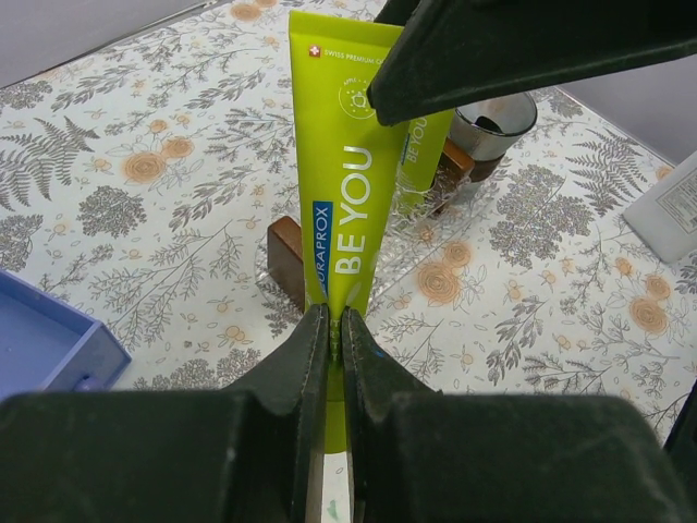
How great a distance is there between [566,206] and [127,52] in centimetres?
54.6

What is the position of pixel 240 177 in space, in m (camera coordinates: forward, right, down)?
(0.439, -0.103, -0.091)

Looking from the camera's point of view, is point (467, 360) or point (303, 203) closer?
point (303, 203)

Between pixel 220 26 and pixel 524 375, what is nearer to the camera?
pixel 524 375

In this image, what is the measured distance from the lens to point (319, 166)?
13.4cm

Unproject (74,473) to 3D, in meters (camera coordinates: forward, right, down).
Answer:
(0.030, -0.019, 0.015)

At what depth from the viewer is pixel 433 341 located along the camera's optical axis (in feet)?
1.252

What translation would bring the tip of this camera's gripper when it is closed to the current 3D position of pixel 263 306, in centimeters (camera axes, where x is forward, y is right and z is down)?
(22.6, -6.6, 1.8)

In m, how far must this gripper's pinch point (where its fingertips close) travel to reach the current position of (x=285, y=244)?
0.171

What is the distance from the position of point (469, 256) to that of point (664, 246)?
8.64 inches

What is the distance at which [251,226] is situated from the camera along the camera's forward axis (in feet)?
1.355

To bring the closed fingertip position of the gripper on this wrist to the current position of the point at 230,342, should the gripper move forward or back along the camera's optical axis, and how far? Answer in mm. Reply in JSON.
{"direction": "forward", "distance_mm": 207}

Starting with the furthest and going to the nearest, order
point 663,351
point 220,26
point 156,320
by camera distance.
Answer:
point 220,26 → point 663,351 → point 156,320

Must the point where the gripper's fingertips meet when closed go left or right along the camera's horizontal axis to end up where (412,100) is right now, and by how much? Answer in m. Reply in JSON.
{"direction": "right", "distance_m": 0.021}

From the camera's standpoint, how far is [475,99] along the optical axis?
0.116m

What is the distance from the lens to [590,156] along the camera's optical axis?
20.90 inches

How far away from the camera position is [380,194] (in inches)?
5.39

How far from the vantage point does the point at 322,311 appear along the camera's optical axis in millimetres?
135

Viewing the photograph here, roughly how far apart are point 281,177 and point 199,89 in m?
0.156

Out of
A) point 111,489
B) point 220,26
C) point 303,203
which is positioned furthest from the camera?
point 220,26

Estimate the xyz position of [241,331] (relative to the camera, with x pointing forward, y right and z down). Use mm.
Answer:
(361, -84, 56)

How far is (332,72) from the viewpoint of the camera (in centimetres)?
13.2

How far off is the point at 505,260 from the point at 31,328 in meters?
0.429

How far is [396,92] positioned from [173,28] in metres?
0.544

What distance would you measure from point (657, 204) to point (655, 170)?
123 millimetres

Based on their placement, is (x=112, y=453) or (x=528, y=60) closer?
(x=112, y=453)

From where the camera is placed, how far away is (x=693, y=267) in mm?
466
